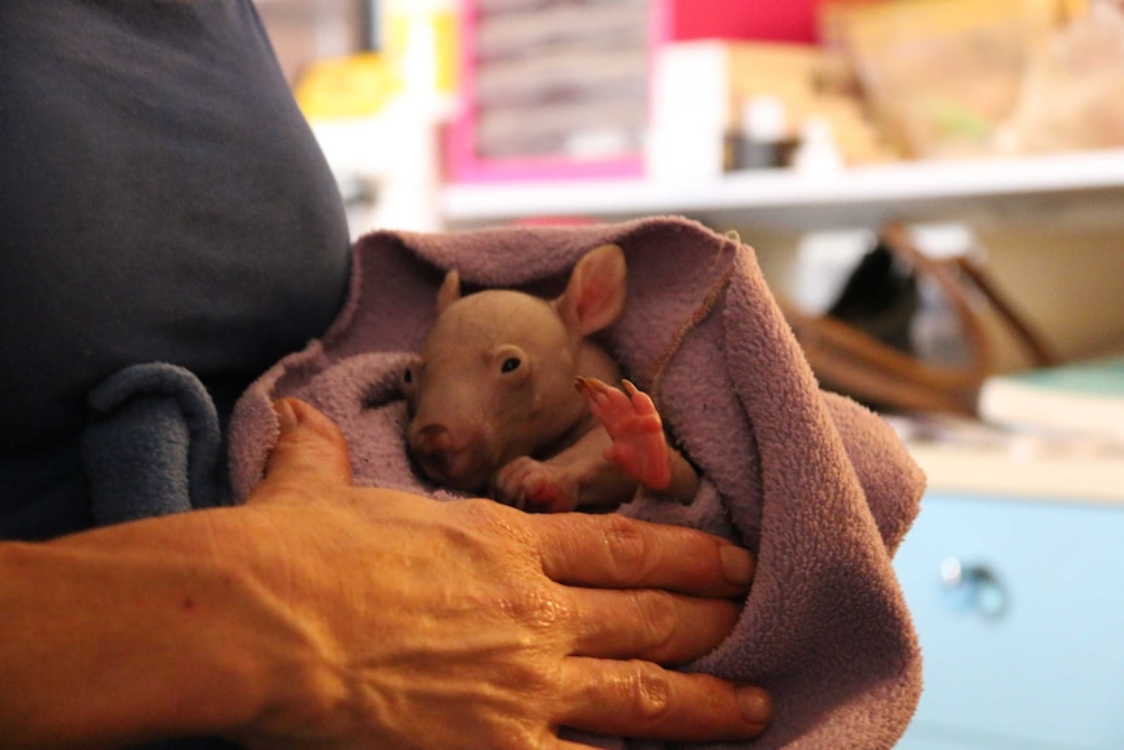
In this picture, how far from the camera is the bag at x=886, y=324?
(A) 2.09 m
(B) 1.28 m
(B)
